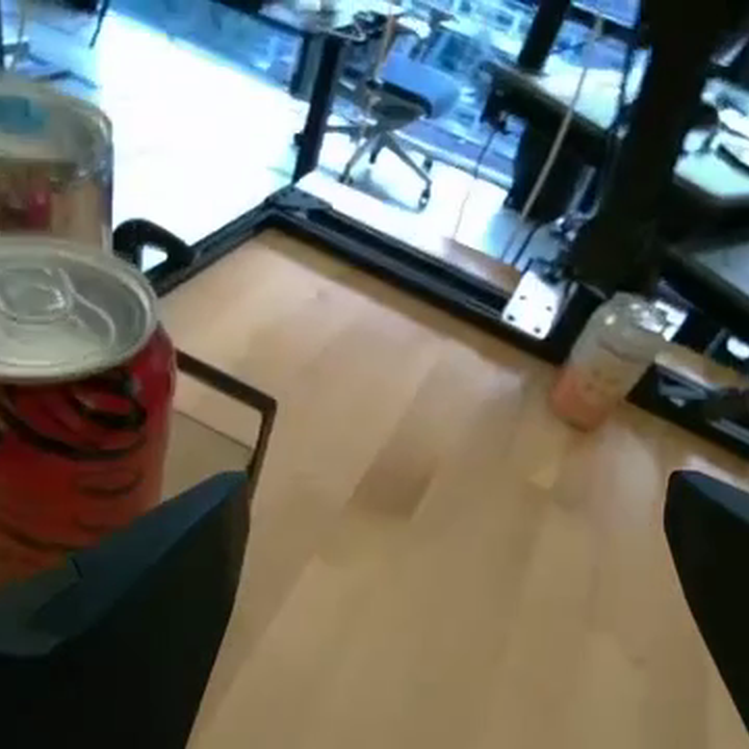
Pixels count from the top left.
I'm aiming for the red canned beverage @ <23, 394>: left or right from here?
left
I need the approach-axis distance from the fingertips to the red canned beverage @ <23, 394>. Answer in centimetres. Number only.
5.2
